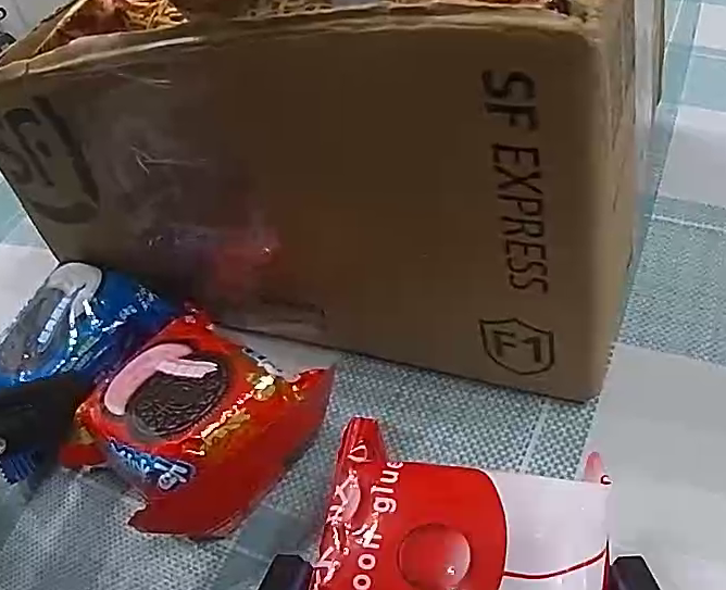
Which one is closer up, the spot at (704, 510) or the spot at (20, 459)?
the spot at (704, 510)
What's the straight distance from the spot at (704, 510) over to the spot at (680, 206) in m?
0.124 m
Depth reading at the spot at (680, 206) in m?
0.225 m
What distance is the spot at (616, 77) from the camera at in m?
0.123 m
